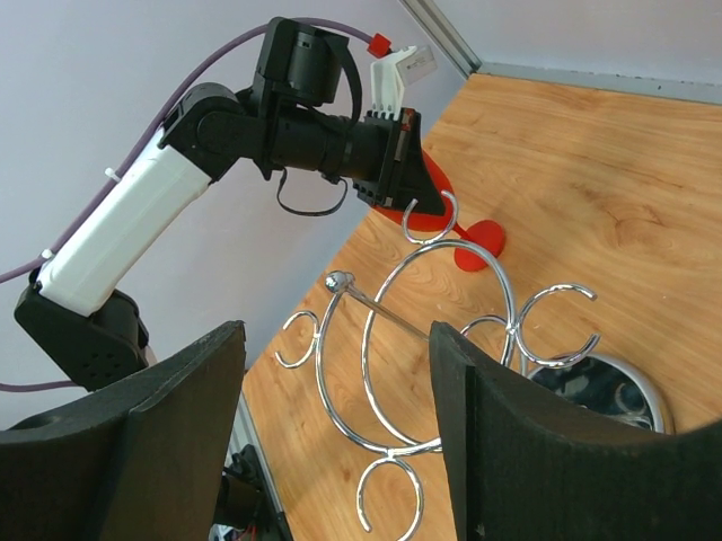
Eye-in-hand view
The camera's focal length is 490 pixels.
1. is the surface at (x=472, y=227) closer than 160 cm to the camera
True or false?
true
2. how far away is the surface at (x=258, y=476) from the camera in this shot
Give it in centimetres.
roughly 72.8 cm
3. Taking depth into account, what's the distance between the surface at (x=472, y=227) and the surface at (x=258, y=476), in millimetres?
roughly 483 mm
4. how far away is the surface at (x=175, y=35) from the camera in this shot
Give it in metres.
roughly 0.692 m
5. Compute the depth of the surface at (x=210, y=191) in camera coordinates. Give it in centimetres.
roughly 80.4 cm
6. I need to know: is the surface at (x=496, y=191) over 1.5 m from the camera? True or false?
false
